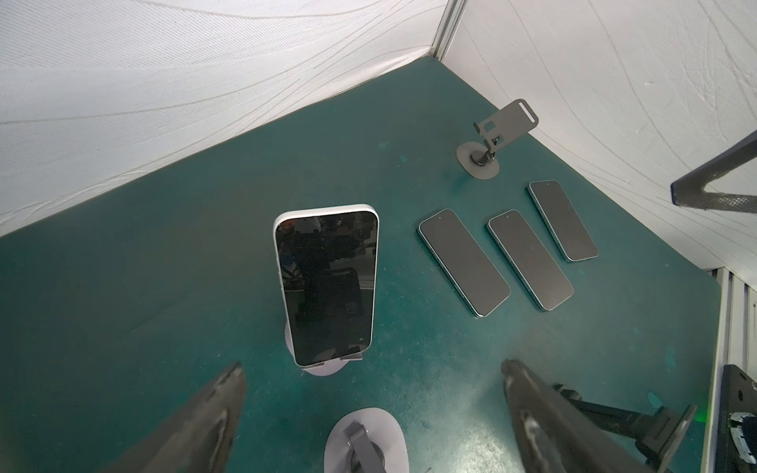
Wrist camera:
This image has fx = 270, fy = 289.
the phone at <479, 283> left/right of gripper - Right.
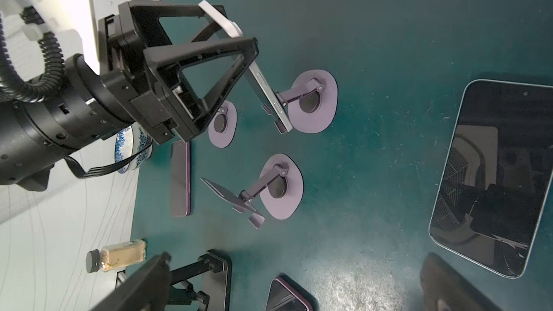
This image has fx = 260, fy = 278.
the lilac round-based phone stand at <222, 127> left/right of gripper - Left.
